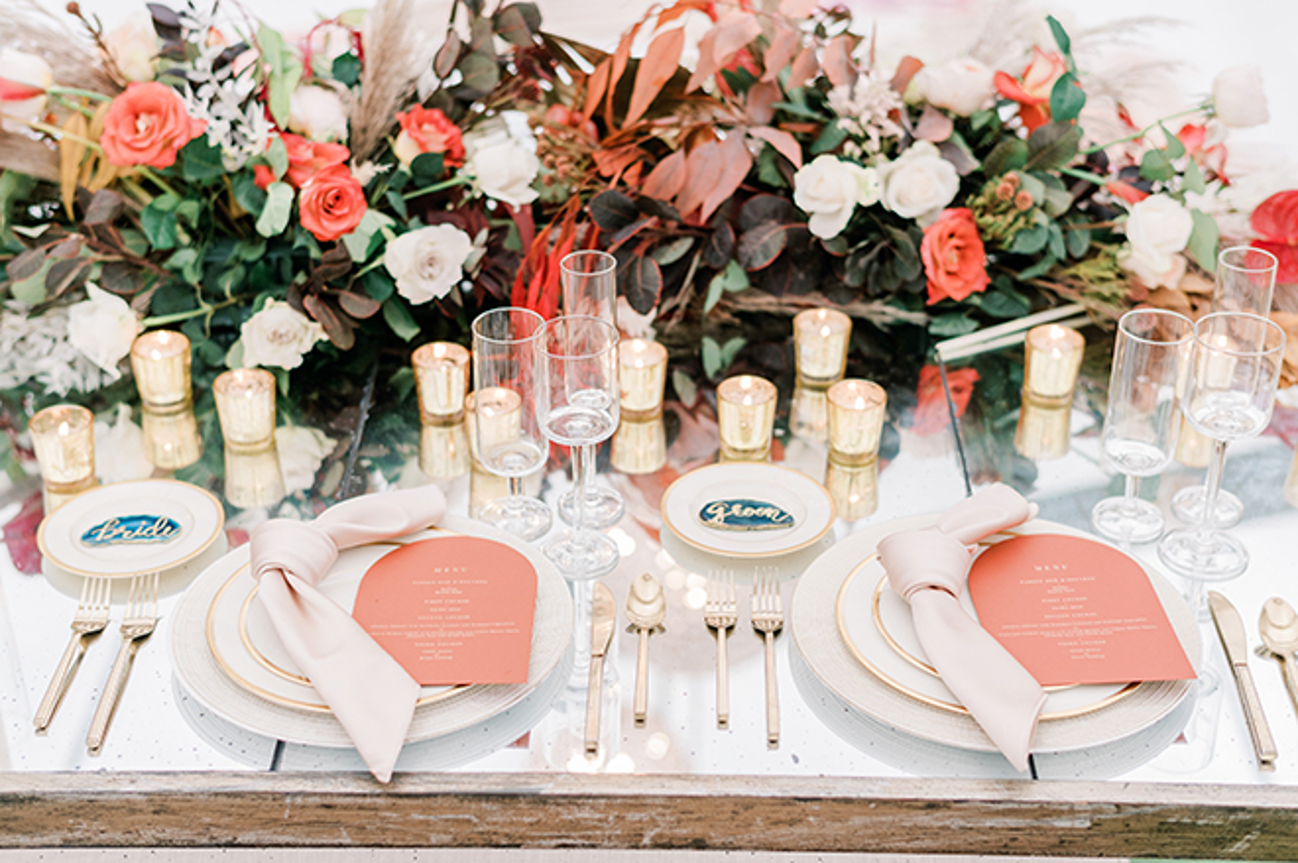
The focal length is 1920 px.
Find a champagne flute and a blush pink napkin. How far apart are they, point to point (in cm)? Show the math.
Champagne flute: at (602, 305), depth ≈ 166.2 cm
Blush pink napkin: at (335, 628), depth ≈ 138.8 cm
Difference across the image ≈ 31.3 cm
Depth difference = 166.2 - 138.8 = 27.4 cm
Distance = √(difference across the image² + depth difference²) = √(31.3² + 27.4²) = 41.6 cm
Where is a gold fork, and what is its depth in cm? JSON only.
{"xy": [769, 628], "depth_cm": 145.9}
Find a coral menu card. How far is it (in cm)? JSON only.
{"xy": [1074, 612], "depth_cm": 142.5}
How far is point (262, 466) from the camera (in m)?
1.693
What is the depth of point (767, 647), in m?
1.441
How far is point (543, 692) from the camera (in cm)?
141.0
